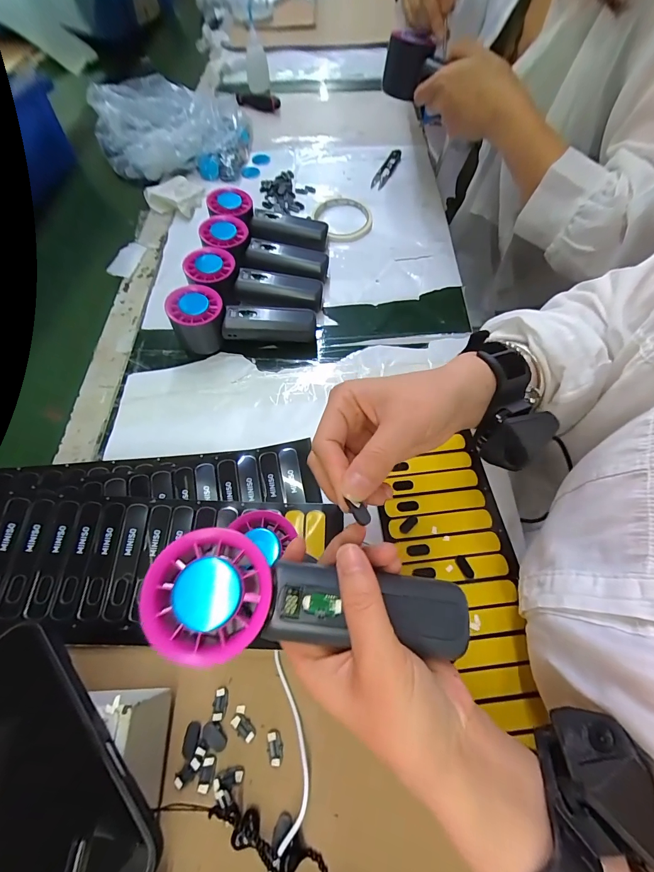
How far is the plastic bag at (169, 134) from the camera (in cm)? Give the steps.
Endpoints: (95, 130), (251, 131)
Physical size ≈ 24.9 cm
Size in pixels = √((251 - 95)² + (131 - 130)²) = 156 px
Focal length ≈ 350 px
Depth = focal length · physical size / size in pixels = 350 · 24.9 / 156 = 55.9 cm
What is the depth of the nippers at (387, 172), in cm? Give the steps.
Endpoints: (400, 149), (371, 189)
Physical size ≈ 8.0 cm
Size in pixels = √((400 - 371)² + (189 - 149)²) = 49 px
Depth = focal length · physical size / size in pixels = 350 · 8.0 / 49 = 57.1 cm
